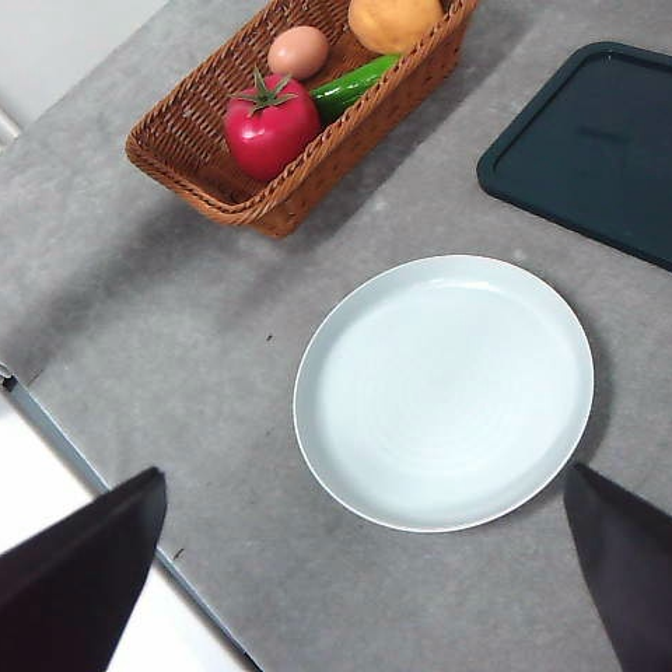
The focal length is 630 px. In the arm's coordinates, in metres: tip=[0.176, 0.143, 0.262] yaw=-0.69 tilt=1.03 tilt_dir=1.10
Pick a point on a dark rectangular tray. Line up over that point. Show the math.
Dark rectangular tray: pixel (662, 168)
Spot straight below the gripper: (536, 668)
Offset right in the picture ~ 0.130 m
Offset up in the picture ~ 0.292 m
Picture right, in the arm's axes = (cos(yaw), sin(yaw)) = (cos(-0.69), sin(-0.69)) = (0.771, -0.637)
Picture up, in the arm's axes = (-sin(yaw), cos(yaw)) = (0.637, 0.771)
Move = offset right * picture right + offset up * picture up = 0.130 * (0.771, -0.637) + 0.292 * (0.637, 0.771) = (0.286, 0.142) m
Target = tip + move = (0.176, 0.143) + (0.286, 0.142) = (0.462, 0.285) m
Distance to move = sqrt(0.286**2 + 0.142**2) = 0.319 m
Already lined up (within 0.02 m)? 0.319 >= 0.02, so no
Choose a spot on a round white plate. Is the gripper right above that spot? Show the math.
Round white plate: pixel (444, 391)
Spot straight below the gripper: (536, 668)
Offset right in the picture ~ -0.031 m
Offset up in the picture ~ 0.154 m
Picture right, in the arm's axes = (cos(yaw), sin(yaw)) = (cos(-0.69), sin(-0.69)) = (0.771, -0.637)
Picture up, in the arm's axes = (-sin(yaw), cos(yaw)) = (0.637, 0.771)
Move = offset right * picture right + offset up * picture up = -0.031 * (0.771, -0.637) + 0.154 * (0.637, 0.771) = (0.074, 0.138) m
Target = tip + move = (0.176, 0.143) + (0.074, 0.138) = (0.250, 0.281) m
Distance to move = sqrt(0.074**2 + 0.138**2) = 0.157 m
Lined up (within 0.02 m)? 0.157 >= 0.02, so no
